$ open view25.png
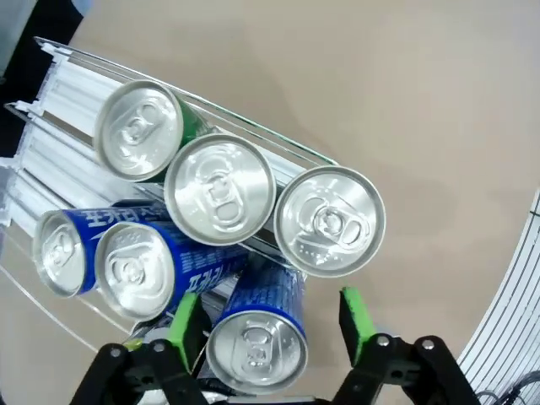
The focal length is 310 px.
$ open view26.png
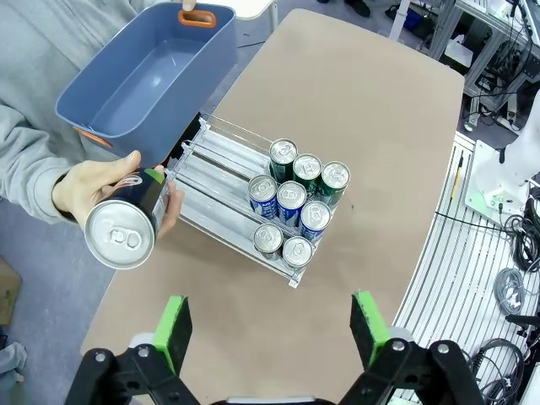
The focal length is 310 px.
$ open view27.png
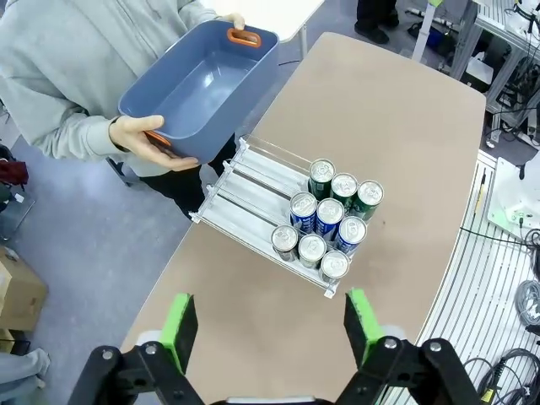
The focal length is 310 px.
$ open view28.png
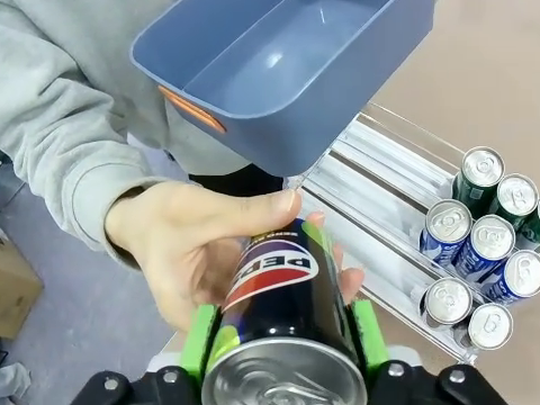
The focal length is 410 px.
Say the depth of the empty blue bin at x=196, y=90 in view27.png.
579 millimeters

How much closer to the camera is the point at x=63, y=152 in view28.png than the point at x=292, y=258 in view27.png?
272 millimeters

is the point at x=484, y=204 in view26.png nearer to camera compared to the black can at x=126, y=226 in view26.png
no

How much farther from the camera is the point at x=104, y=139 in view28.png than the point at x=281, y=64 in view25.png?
101 millimeters

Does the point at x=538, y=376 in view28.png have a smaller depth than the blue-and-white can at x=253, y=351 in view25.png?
no

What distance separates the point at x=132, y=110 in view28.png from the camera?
504 millimeters

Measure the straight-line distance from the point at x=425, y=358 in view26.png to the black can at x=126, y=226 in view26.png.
217 millimeters

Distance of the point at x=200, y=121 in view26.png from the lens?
704 millimeters

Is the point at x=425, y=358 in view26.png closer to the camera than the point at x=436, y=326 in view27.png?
yes

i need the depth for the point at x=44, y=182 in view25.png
286 millimeters

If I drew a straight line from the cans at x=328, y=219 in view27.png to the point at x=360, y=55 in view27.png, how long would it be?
631 millimeters

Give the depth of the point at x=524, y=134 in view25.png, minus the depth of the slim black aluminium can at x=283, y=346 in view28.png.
162 millimeters

